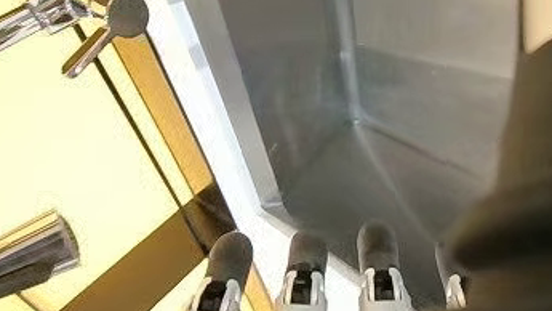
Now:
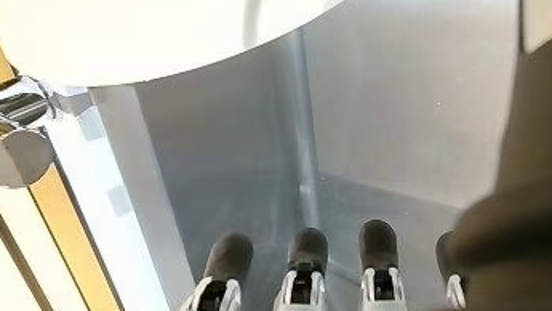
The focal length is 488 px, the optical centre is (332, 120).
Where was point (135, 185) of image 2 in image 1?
[208, 44]
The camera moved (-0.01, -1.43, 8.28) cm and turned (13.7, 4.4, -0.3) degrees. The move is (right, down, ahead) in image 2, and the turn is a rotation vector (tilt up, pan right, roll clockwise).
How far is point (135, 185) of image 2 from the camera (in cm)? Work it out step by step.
In image 1: (208, 44)
Lens distortion: small
With the camera's turn undone = (208, 44) rotated by (-13.7, -4.4, 0.3) degrees = (168, 160)
Shift in x = 168 - 135 = 33 px
Pixels from centre = 168 - 332 = -164 px
Depth = (focal length × move right - pixels from centre × move ahead) / shift = (488 × (-0.01) - (-164) × 8.28) / 33 = (-4.88 - (-1357.92)) / 33 = 1353.04 / 33 = 41.0 cm
